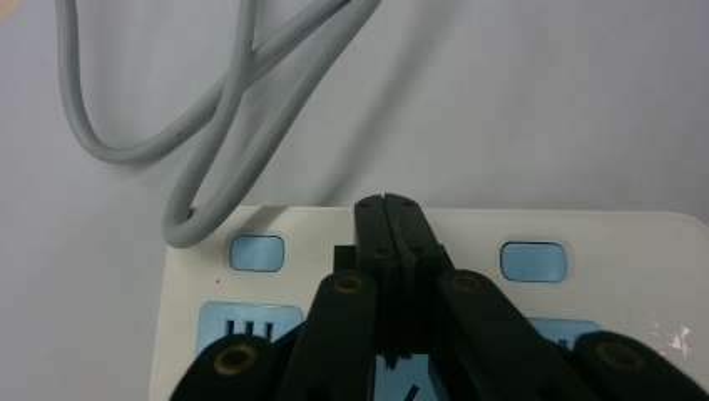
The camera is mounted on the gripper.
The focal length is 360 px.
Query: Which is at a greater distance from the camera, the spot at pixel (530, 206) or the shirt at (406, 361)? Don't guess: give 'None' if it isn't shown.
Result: None
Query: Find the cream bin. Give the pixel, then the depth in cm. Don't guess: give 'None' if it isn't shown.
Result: None
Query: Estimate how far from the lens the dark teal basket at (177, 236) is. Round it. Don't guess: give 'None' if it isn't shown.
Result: None
Query: What distance is there between the power strip at (636, 243) and the spot at pixel (166, 385)? Round it. Don't guess: give 'None' if it isn't shown.
Result: 15 cm
